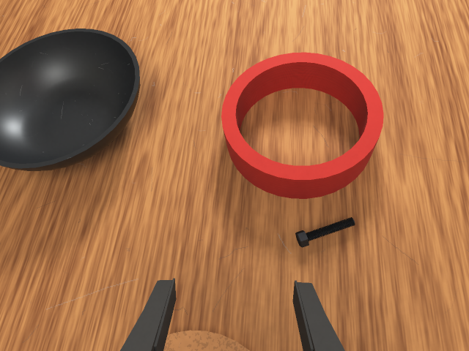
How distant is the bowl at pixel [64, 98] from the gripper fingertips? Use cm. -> 20.3 cm.
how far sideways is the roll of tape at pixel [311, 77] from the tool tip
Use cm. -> 4.9 cm to the right.
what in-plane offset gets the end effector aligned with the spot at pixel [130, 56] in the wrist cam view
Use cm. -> 7.0 cm to the left, 8.2 cm up.
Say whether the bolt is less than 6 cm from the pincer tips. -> No.
